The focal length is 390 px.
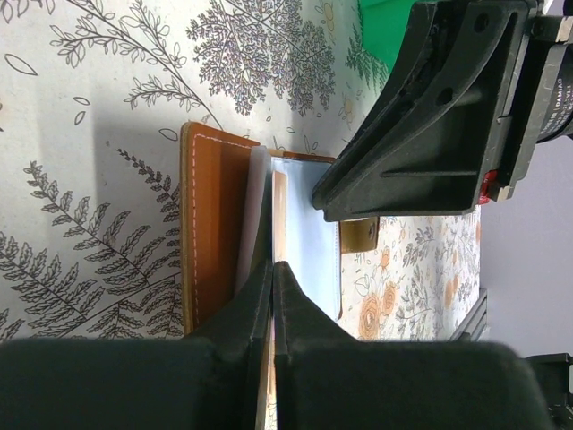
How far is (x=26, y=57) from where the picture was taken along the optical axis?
0.11 m

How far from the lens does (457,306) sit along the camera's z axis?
56.9cm

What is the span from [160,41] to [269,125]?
2.70 inches

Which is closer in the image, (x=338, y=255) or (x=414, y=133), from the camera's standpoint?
(x=414, y=133)

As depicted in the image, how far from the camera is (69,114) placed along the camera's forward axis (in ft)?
0.38

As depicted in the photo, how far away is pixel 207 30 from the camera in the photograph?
0.527 feet

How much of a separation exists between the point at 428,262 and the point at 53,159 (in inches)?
15.82

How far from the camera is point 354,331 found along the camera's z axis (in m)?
0.28

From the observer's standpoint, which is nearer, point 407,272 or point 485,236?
point 407,272

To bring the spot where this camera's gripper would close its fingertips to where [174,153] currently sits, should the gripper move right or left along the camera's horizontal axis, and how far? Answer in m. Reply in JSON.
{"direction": "left", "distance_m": 0.039}

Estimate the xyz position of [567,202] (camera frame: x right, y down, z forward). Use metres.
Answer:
(0.487, -0.022, 0.670)

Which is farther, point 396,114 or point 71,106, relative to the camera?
point 396,114

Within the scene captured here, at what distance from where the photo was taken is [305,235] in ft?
0.69

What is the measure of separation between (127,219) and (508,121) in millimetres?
183

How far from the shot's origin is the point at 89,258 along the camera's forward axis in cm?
12.2

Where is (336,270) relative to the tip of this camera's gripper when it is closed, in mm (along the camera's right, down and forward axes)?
(36, 14, 93)

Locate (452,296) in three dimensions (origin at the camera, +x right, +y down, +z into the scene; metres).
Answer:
(0.232, 0.113, 0.538)

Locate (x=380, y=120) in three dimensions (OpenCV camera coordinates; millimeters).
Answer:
(49, -49, 202)

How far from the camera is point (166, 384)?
3.1 centimetres

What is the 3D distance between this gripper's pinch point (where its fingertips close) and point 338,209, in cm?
6.6

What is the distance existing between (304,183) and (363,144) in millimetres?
37

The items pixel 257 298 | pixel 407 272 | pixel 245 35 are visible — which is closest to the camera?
pixel 257 298

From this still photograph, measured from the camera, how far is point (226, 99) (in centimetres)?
17.0

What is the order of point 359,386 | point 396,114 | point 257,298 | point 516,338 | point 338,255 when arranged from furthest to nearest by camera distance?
point 516,338
point 338,255
point 396,114
point 257,298
point 359,386

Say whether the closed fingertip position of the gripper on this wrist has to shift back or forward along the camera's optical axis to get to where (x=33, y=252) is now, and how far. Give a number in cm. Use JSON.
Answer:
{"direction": "back", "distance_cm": 4.1}

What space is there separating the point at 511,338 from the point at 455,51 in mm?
756

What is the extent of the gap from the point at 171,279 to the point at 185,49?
0.09 metres
